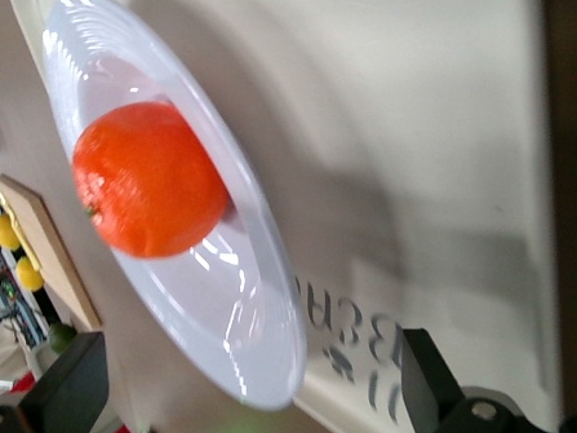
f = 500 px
<question>Lateral offset, tool tip to the bear tray @ column 389, row 36?</question>
<answer>Right 4.0 cm.</answer>
<question>What is the depth value of the bear tray @ column 389, row 36?</question>
<answer>14.4 cm.</answer>
